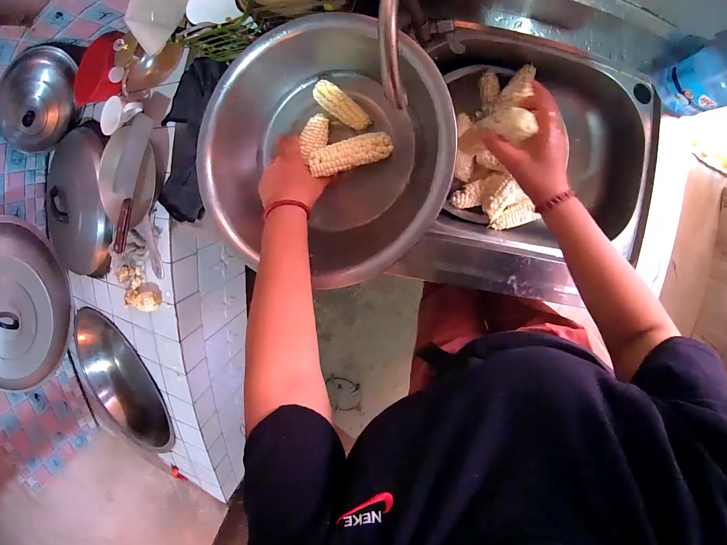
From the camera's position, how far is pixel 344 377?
5.011 feet

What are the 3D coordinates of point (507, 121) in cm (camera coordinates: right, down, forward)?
(15.5, -16.9, 31.5)

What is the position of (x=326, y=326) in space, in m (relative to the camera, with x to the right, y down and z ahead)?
(-0.179, 0.256, 1.578)

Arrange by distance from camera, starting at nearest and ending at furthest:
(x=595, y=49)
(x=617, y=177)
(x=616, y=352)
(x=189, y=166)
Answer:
(x=616, y=352) < (x=595, y=49) < (x=617, y=177) < (x=189, y=166)

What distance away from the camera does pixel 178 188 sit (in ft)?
1.961

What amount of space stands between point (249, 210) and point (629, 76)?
69.8 cm

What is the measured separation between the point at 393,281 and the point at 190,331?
0.863 m

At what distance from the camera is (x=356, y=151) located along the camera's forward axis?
453mm

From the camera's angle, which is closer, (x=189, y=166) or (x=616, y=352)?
(x=616, y=352)

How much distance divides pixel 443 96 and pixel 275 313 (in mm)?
321

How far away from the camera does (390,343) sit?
140.8 cm

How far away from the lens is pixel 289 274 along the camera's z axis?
39.1 cm

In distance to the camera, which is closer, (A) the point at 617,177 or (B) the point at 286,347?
(B) the point at 286,347

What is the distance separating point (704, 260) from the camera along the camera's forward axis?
38.73 inches

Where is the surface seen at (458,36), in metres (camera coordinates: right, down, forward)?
(0.139, -0.381, 0.418)

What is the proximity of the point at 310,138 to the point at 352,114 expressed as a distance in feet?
0.238

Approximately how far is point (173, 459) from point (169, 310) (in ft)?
2.035

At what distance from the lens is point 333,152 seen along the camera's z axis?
0.453 metres

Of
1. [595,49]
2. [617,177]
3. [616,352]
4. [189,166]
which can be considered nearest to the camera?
[616,352]

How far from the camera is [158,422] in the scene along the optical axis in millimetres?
963

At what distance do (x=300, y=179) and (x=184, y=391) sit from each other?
0.675m

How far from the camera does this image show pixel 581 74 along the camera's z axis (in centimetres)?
48.0

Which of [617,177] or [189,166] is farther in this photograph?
[189,166]
